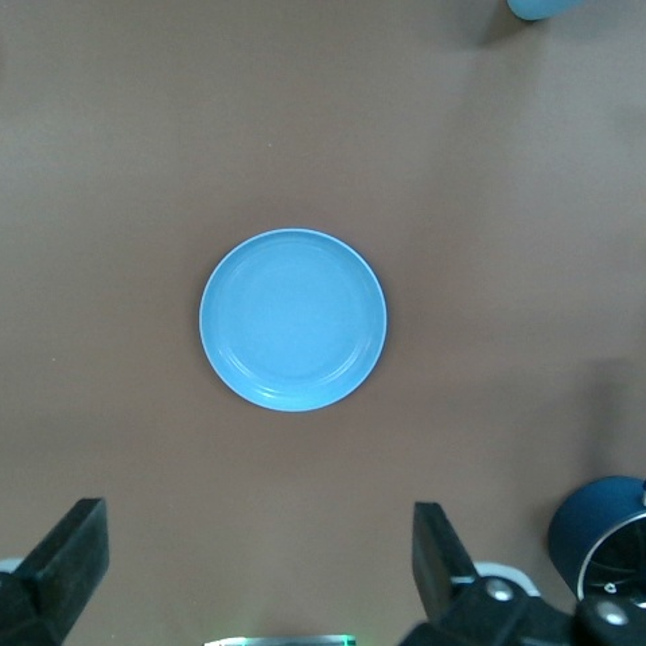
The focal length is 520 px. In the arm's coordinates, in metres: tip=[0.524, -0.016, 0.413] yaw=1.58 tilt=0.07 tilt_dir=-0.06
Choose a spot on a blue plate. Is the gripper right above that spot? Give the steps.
Blue plate: at (294, 303)
Going straight down, the gripper lands at: (287, 307)
Gap right in the picture ≈ 0.006 m
Gap up in the picture ≈ 0.004 m
Picture right, in the arm's axes = (cos(yaw), sin(yaw)) = (cos(1.58), sin(1.58)) = (-0.009, 1.000)
Picture up, in the arm's axes = (-sin(yaw), cos(yaw)) = (-1.000, -0.009)
Move = gap right × picture right + gap up × picture up = 0.006 × (-0.009, 1.000) + 0.004 × (-1.000, -0.009) = (-0.004, 0.006) m
Target = tip + move = (0.524, -0.016) + (-0.004, 0.006) = (0.520, -0.010) m
Length of the move = √((-0.004)² + 0.006²) = 0.007 m
Lined up (within 0.02 m)? 0.007 < 0.02, so yes
